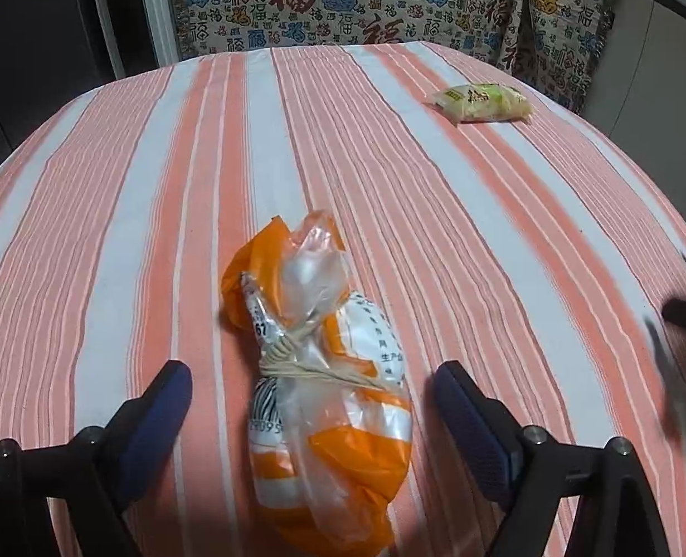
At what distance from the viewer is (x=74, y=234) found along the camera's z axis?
151mm

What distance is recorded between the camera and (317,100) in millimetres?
244

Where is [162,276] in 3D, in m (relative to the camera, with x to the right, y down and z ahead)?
(-0.082, 0.000, 0.140)

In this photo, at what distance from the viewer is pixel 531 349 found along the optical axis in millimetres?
131

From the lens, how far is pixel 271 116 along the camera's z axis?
0.743ft

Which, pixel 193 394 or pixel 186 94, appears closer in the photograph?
pixel 193 394

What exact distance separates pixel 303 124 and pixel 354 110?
0.146 ft

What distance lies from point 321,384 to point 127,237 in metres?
0.133

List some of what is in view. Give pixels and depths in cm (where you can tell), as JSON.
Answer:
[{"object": "small yellow-green snack packet", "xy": [483, 103], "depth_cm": 23.6}, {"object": "orange-and-white striped cloth", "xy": [94, 228], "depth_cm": 15.5}, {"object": "rubber band", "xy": [321, 379]}]

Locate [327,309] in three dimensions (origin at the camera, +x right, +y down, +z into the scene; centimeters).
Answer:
(-0.5, 0.9, 10.2)

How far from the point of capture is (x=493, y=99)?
9.39 inches

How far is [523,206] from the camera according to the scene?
18.6 centimetres

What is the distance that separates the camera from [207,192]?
0.175 metres

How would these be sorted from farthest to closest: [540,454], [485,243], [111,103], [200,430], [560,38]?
[560,38] → [111,103] → [485,243] → [200,430] → [540,454]

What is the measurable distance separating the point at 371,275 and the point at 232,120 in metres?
0.165

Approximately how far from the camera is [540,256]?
163 millimetres

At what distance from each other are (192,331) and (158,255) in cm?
4.7

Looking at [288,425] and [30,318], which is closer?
[288,425]
